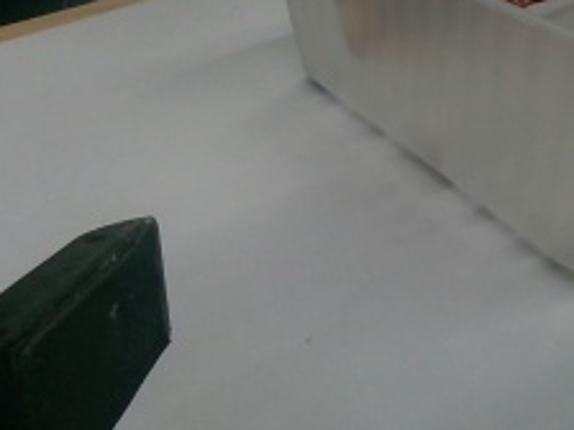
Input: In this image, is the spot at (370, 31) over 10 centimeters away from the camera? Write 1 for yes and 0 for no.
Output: 1
